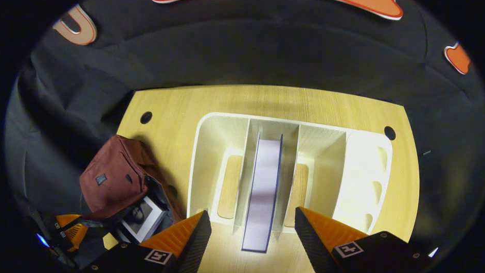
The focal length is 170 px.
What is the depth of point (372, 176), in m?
0.22
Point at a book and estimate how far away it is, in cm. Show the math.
Location: (264, 193)
Edge pixels: (250, 191), (276, 195)
Size in pixels = sqrt((276 - 250)**2 + (195 - 191)**2) = 26 px
True size ~ 2.9 cm
Depth = focal length * true size / size in pixels = 170 * 2.9 / 26 = 19.0 cm
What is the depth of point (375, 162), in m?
0.22
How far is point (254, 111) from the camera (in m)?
0.49
